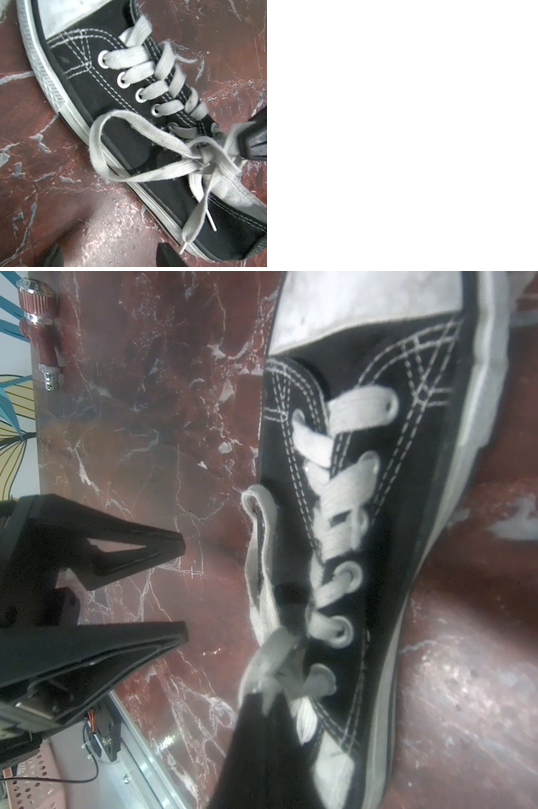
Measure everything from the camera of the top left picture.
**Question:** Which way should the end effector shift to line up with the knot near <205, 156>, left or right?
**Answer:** Right.

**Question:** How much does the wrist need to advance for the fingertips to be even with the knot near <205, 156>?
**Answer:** Around 3.7 centimetres.

